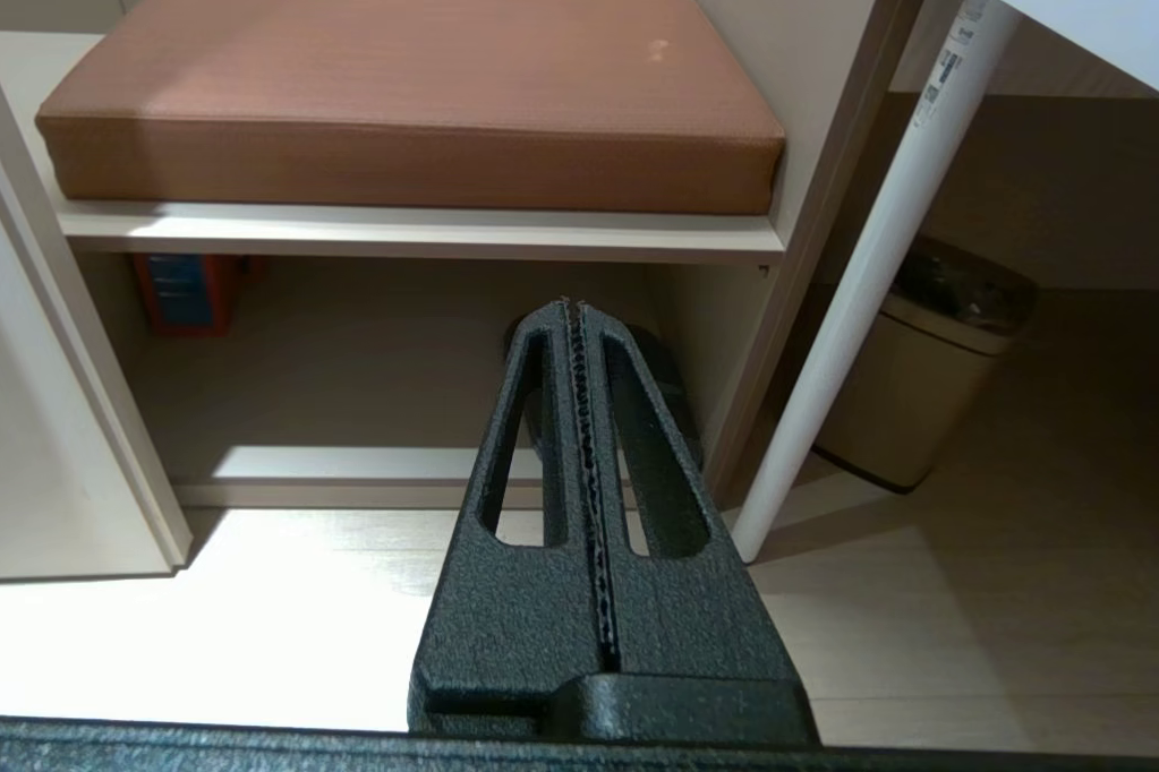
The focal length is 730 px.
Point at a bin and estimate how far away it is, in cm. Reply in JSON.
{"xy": [956, 309], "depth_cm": 83.6}
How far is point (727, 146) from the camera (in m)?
0.673
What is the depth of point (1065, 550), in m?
0.944
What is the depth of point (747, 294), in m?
0.778
